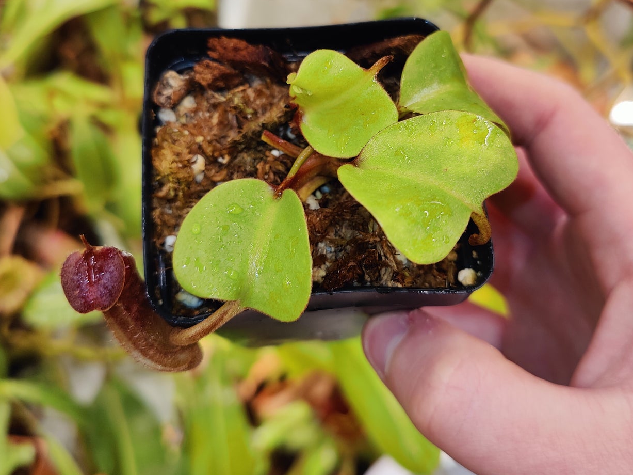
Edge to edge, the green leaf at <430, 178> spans 29 mm.
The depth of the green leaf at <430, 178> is 122 mm.
